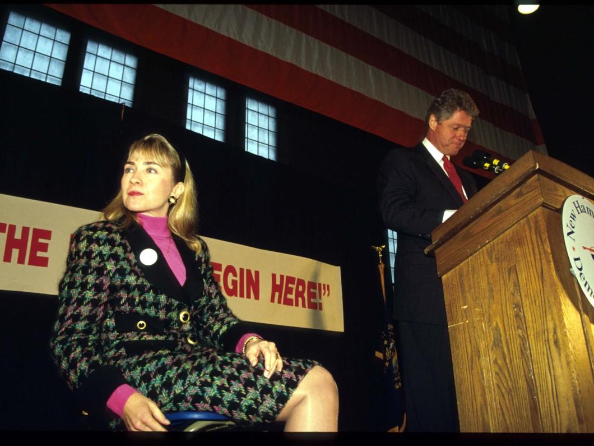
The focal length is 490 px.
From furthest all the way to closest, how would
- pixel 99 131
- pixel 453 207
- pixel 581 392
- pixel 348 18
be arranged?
pixel 348 18 → pixel 99 131 → pixel 453 207 → pixel 581 392

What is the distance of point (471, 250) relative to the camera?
120 cm

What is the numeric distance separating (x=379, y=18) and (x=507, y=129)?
137cm

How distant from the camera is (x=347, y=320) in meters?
3.34

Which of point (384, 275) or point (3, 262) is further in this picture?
point (384, 275)

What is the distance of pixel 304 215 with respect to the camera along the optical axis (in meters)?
3.41

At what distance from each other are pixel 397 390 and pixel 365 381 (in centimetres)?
23

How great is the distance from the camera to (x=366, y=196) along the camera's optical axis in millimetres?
3857

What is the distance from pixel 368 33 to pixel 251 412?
2.94 meters

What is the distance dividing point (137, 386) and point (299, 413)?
1.23ft

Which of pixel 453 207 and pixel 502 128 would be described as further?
pixel 502 128

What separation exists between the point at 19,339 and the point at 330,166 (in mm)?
2392

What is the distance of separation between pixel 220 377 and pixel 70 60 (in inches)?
105

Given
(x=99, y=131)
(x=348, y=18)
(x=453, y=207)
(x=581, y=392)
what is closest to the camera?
(x=581, y=392)

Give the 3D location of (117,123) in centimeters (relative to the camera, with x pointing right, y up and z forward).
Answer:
(-98, 54, 269)

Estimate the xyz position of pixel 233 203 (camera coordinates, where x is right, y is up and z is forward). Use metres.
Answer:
(-0.40, 0.12, 3.09)

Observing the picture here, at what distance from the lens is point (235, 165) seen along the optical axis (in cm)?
317

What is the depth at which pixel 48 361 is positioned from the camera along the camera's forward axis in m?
2.09

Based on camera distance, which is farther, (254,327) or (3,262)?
(254,327)

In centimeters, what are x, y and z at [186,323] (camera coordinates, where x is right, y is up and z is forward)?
(-30, -27, 131)

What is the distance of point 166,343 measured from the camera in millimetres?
1214

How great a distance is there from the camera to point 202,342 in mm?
1436

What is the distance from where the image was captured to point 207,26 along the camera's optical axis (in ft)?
8.68
